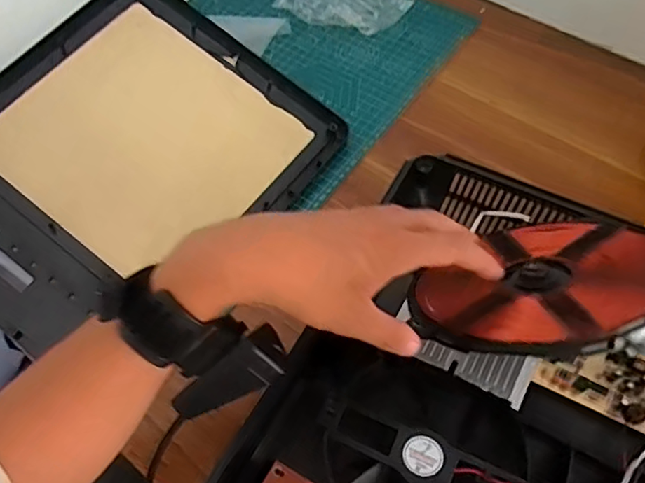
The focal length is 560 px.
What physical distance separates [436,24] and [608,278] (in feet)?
1.23

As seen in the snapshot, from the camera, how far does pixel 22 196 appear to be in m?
0.46

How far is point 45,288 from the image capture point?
43.9 centimetres

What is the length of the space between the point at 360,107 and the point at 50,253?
332 mm

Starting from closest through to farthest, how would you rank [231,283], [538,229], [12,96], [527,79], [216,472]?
[231,283], [216,472], [538,229], [12,96], [527,79]

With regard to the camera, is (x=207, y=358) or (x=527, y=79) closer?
(x=207, y=358)

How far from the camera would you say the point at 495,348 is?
0.34 meters

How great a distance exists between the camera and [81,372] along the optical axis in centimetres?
29.1

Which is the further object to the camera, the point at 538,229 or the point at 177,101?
the point at 177,101

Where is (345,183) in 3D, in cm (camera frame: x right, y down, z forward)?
(1.9, -5.3, 53.6)

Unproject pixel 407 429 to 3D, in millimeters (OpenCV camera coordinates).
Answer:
(55, 126, 368)

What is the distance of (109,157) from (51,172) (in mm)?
54

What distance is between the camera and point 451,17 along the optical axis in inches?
25.62

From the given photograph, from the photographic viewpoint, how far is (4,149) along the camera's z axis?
0.47 metres

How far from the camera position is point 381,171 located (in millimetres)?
547

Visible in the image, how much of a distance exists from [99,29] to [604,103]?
491 millimetres

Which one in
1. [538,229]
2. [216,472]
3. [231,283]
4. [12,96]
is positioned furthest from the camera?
[12,96]

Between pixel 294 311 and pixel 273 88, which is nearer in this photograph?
pixel 294 311

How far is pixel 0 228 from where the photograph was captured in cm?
44.8

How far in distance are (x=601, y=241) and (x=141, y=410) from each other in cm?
32.7

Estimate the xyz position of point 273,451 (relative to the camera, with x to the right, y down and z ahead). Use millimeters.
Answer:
(-35, 148, 375)

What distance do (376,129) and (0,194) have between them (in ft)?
1.17

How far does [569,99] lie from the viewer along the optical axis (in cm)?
59.4
